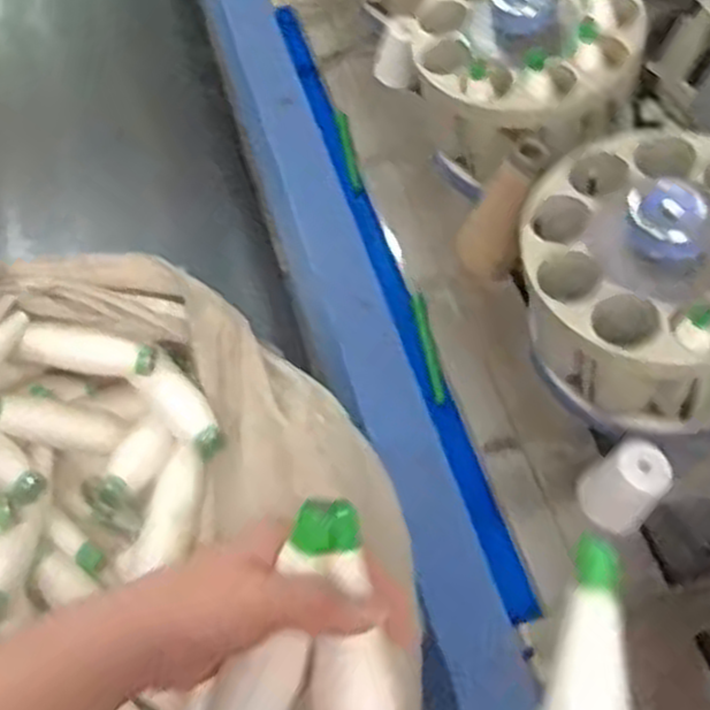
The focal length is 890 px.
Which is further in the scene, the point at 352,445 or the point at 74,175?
the point at 74,175

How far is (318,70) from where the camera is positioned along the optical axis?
5.840 ft

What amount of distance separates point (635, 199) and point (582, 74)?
191 mm

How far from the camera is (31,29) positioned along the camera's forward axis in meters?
1.910

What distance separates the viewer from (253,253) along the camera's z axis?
1892 mm

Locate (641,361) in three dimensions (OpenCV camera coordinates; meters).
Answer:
(0.248, 0.003, 0.803)

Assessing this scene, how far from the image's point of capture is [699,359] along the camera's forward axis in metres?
0.786

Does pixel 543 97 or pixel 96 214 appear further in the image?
pixel 96 214

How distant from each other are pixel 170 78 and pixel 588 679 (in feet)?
6.152

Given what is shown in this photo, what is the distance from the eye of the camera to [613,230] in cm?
83.0

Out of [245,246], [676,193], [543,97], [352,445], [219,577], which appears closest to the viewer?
[219,577]

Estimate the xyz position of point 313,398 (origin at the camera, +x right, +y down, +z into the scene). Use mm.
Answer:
(-33, 32, 693)

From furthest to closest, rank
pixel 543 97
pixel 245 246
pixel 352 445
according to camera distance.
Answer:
pixel 245 246 > pixel 543 97 > pixel 352 445

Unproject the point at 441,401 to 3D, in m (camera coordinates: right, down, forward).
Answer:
(0.132, 0.067, 1.414)

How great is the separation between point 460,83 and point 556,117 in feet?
0.351

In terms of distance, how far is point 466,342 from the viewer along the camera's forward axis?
1.478m

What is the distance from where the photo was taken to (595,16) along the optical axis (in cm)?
92.7

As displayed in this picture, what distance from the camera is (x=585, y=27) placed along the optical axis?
0.922 meters

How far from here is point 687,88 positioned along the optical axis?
1.137m

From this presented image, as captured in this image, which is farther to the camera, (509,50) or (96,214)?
(96,214)

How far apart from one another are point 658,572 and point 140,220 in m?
1.323

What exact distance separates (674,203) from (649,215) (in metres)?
0.023

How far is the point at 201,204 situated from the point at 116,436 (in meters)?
1.292
